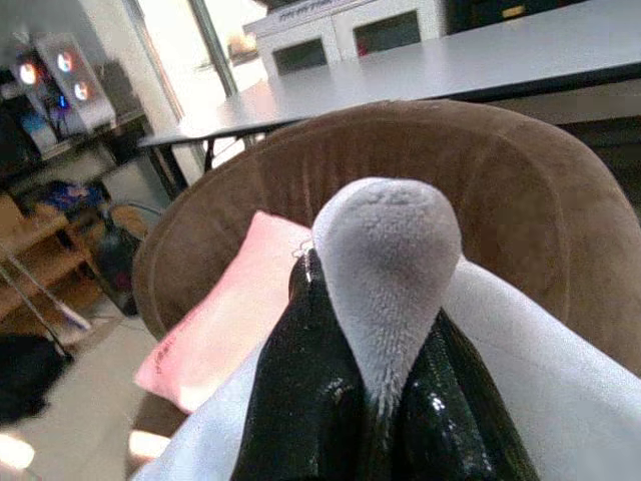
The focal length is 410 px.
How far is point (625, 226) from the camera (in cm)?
43.5
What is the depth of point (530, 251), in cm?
47.4
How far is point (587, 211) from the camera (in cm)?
45.5
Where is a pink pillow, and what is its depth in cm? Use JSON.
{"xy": [203, 350], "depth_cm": 61.3}
